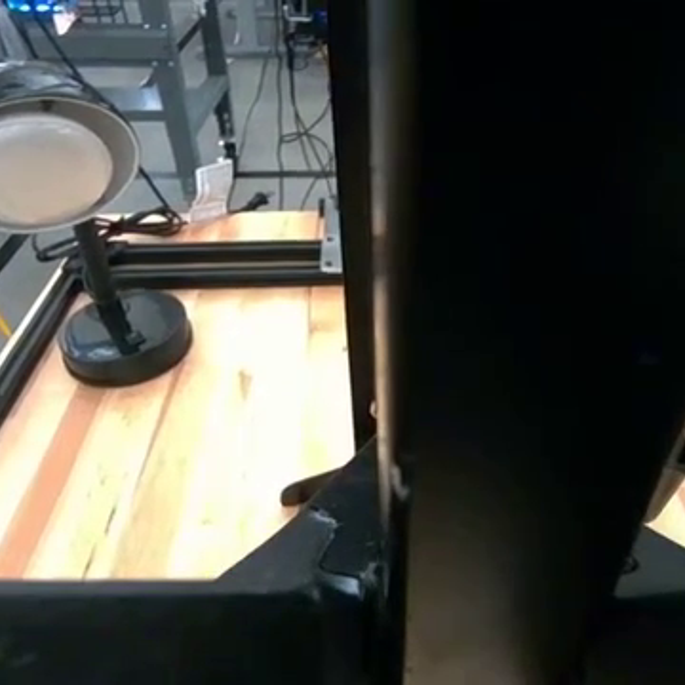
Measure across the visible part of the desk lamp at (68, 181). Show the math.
Physical size ≈ 12.2 cm
Edge pixels: (2, 231), (134, 132)
Size in pixels = sqrt((134 - 2)^2 + (231 - 132)^2) = 165 px
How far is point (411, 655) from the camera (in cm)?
6.5
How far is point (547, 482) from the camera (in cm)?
5.1
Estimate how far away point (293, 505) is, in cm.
51.8
